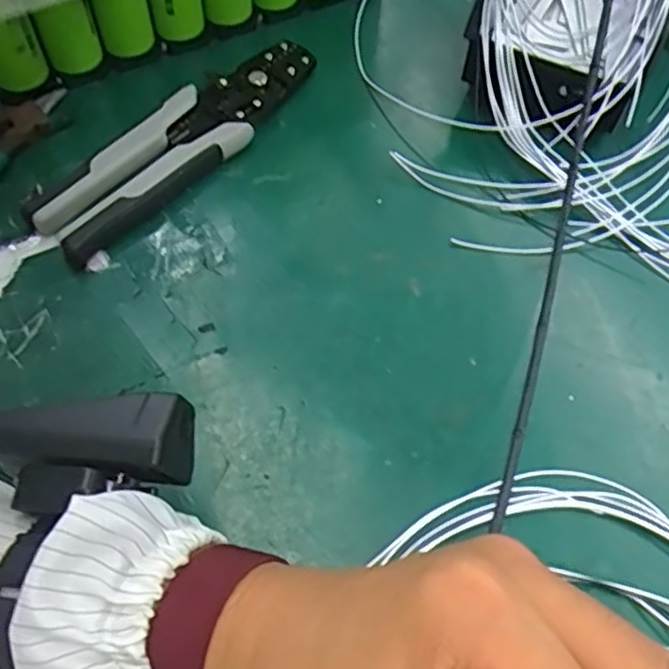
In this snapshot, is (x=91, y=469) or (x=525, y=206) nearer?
(x=91, y=469)

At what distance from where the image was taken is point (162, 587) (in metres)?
0.215

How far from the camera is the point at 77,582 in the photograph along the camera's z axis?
8.27 inches

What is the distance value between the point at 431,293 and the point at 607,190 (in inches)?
4.75

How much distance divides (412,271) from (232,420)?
127 mm

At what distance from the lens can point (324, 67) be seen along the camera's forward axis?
462 millimetres

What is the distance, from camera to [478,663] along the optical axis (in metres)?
0.157

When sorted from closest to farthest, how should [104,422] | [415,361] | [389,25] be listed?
[104,422], [415,361], [389,25]

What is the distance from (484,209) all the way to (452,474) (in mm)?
162

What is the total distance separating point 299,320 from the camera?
366mm

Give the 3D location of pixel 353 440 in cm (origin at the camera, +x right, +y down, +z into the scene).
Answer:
(0.9, 5.0, 33.4)

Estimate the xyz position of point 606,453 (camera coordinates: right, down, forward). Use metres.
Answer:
(0.128, 0.056, 0.332)

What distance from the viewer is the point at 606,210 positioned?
0.395m

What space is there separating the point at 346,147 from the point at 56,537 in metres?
0.296

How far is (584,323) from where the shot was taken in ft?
1.207

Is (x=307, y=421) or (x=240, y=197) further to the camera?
(x=240, y=197)

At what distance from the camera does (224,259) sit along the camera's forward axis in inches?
15.20

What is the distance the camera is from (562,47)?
447 millimetres

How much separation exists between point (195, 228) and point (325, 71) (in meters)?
0.152

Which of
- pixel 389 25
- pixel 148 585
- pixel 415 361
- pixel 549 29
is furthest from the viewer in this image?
pixel 389 25

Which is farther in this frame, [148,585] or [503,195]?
[503,195]

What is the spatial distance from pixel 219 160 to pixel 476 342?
183 mm

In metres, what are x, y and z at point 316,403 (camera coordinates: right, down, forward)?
(-0.009, 0.034, 0.346)
